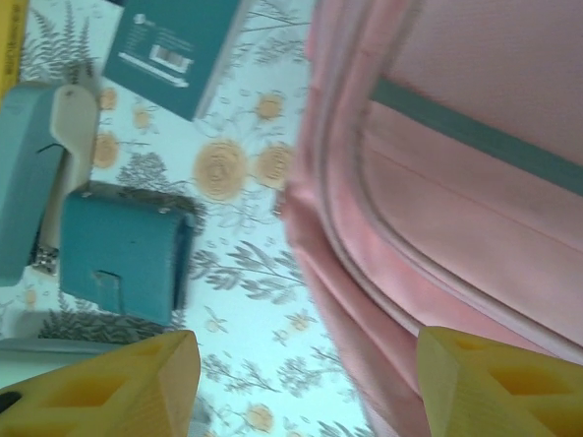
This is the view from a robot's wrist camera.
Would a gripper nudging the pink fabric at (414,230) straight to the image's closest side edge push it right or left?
right
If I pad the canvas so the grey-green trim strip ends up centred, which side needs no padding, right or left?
left
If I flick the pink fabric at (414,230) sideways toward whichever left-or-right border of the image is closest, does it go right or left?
right
